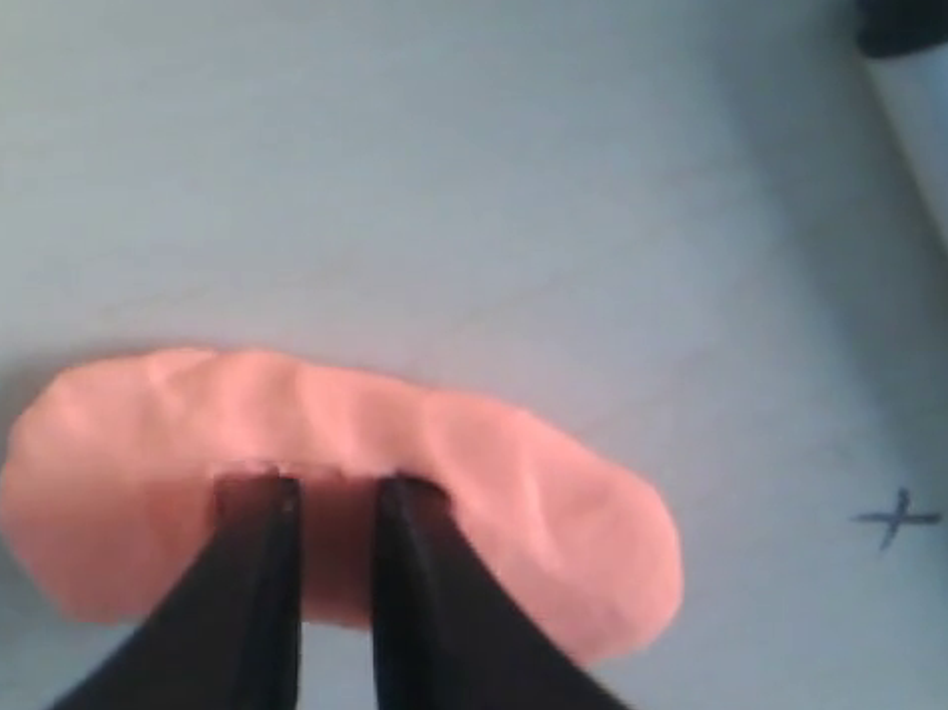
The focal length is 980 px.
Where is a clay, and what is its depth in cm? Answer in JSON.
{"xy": [122, 455], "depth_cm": 11.9}
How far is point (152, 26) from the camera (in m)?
0.12
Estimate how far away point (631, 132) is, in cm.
11.6
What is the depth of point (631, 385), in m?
0.13
